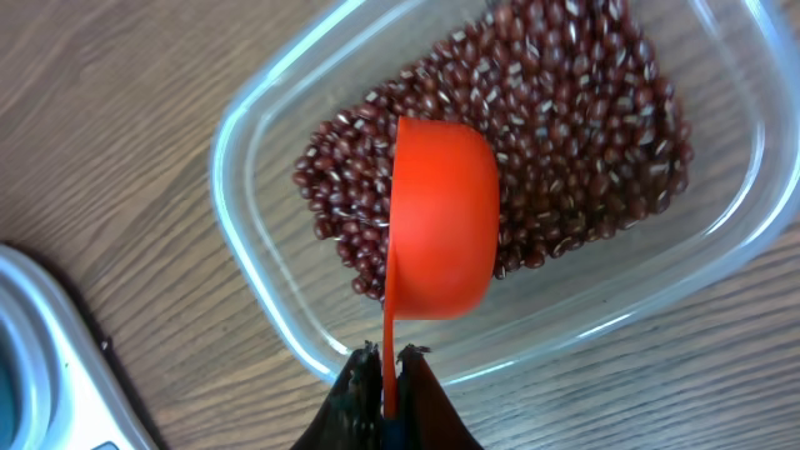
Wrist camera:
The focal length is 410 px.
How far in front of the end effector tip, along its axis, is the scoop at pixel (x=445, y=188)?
1.0 inches.
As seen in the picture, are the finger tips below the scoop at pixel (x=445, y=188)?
Yes.
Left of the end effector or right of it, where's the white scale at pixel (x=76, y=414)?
Left.
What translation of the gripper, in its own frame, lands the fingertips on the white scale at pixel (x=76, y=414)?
Left 7.8 inches; down 5.5 inches; forward 4.1 inches.
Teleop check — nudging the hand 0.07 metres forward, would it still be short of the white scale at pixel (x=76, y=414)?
Yes.
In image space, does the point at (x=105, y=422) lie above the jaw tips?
No.
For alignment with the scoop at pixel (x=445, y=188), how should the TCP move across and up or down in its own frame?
Right 0.5 inches; up 1.4 inches.
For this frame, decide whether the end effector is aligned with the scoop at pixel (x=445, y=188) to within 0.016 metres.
No.
